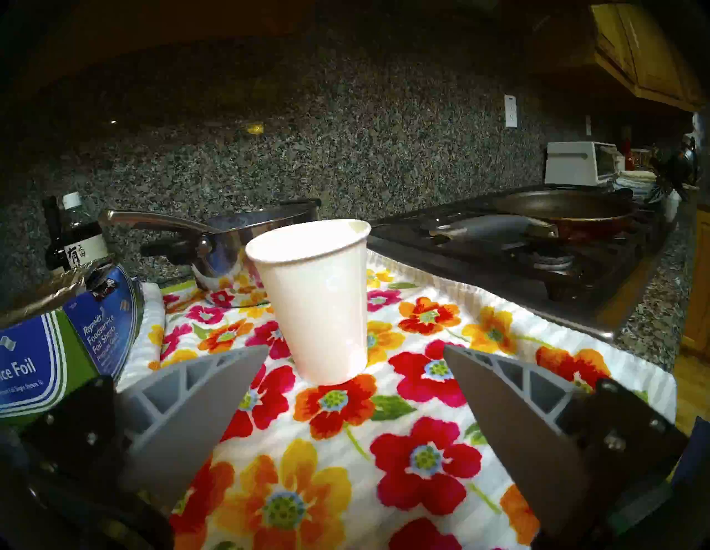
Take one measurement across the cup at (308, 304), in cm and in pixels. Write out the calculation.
Physical size ≈ 12.3 cm
Edges: (308, 222), (308, 380)
Size in the image = 380 - 222 = 158 px
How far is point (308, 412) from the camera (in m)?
0.172
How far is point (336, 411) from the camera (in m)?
0.171
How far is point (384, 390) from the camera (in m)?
0.181
